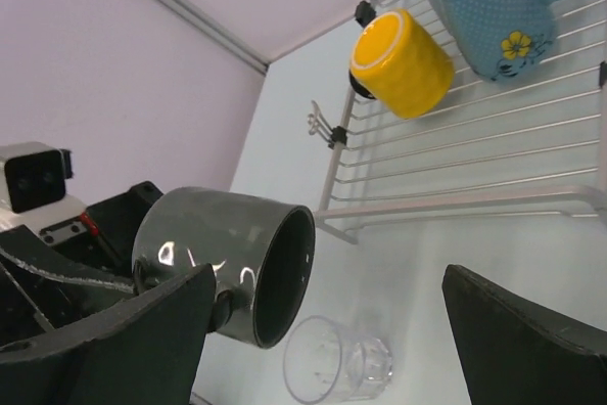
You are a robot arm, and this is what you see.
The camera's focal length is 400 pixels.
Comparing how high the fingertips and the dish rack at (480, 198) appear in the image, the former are lower.
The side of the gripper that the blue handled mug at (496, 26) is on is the right.
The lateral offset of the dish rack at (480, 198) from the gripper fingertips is 11.6 centimetres to the right.
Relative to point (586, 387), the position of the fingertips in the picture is higher.
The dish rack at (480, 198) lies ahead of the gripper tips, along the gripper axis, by 12.8 centimetres.
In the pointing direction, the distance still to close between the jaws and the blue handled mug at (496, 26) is 26.3 centimetres.
